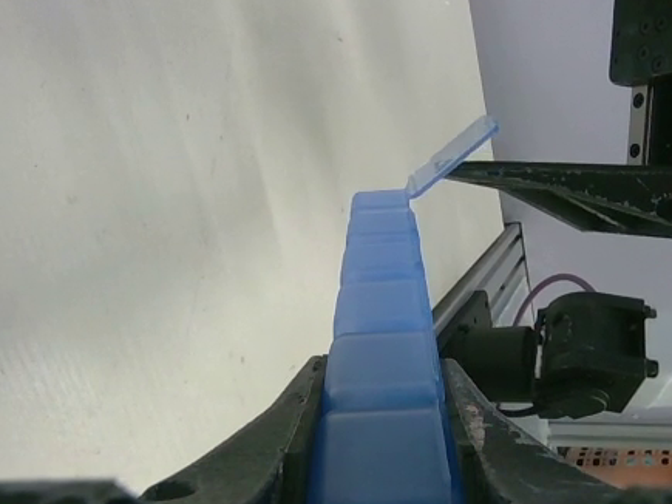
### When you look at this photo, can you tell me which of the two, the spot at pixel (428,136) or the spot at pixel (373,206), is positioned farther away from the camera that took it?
spot at pixel (428,136)

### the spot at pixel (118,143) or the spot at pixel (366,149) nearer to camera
spot at pixel (118,143)

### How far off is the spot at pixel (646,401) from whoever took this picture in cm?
39.8

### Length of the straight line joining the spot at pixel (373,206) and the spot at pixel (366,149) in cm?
19.6

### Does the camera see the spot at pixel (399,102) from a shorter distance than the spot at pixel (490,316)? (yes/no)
Yes

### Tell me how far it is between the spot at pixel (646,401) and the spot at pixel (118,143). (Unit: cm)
37.0

